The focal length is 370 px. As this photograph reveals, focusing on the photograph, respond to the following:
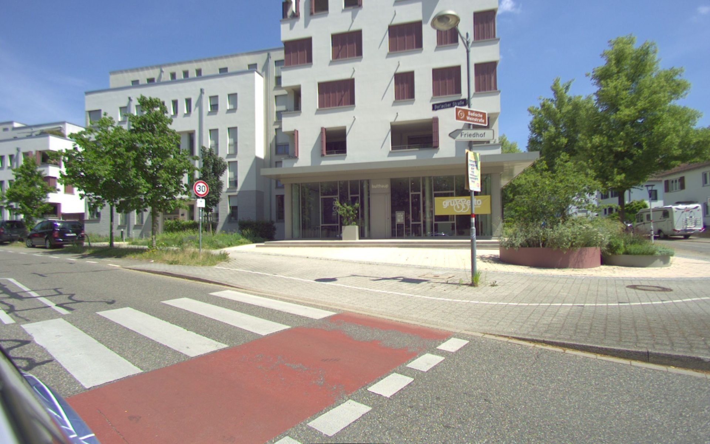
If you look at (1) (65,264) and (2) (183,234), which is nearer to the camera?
(1) (65,264)

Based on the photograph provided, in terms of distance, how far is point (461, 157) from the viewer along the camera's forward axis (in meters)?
19.2

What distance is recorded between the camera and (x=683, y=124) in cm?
2109

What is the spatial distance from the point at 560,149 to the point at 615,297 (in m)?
29.9

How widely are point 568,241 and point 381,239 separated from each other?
11849mm

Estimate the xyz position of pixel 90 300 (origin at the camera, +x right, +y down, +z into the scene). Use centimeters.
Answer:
(-495, 149, 706)

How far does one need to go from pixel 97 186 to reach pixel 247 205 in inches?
527

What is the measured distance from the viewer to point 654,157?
20.8 meters

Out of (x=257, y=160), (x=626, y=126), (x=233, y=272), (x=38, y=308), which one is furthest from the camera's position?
(x=257, y=160)

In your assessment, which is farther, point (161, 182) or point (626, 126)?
point (626, 126)

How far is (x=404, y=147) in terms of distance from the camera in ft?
80.1

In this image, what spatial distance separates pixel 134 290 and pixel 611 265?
13358mm

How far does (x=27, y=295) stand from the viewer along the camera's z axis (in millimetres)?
7615

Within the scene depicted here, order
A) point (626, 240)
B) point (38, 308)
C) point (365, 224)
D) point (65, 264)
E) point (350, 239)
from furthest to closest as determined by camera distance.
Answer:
point (365, 224) → point (350, 239) → point (65, 264) → point (626, 240) → point (38, 308)

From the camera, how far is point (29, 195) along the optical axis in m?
24.7

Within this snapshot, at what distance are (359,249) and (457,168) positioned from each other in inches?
290

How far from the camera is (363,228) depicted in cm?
2262

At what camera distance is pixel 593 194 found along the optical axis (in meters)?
11.2

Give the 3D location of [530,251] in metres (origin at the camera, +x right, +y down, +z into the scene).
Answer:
(5.63, 0.93, 11.44)

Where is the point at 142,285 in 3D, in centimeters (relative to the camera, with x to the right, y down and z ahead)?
(-498, 151, 888)

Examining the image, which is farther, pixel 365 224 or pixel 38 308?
pixel 365 224

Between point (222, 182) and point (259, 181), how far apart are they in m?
6.41

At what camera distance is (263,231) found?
85.8 feet
